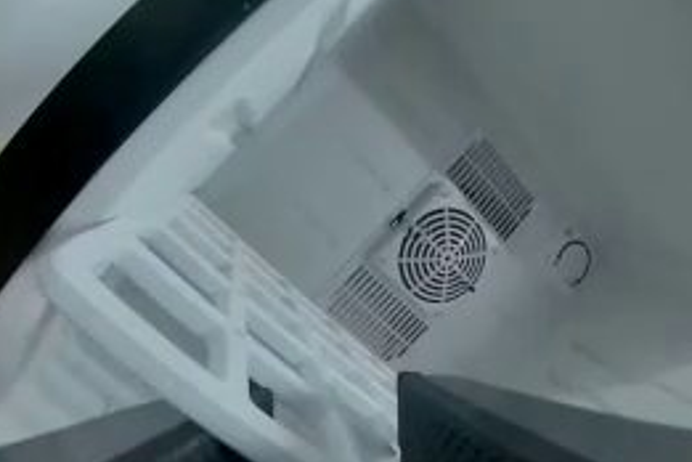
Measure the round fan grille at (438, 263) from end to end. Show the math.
True size ~ 8.1 cm
Endpoints: (426, 302), (457, 209)
Size in pixels = sqrt((457 - 426)**2 + (302 - 209)**2) = 98 px
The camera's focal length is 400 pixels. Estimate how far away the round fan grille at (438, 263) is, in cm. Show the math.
Distance = focal length * true size / size in pixels = 400 * 8.1 / 98 = 33.1 cm
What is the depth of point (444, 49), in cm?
29.9
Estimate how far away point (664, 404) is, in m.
0.225
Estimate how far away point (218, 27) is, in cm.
7.9
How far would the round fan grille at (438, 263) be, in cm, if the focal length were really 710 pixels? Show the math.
Distance = focal length * true size / size in pixels = 710 * 8.1 / 98 = 58.7 cm
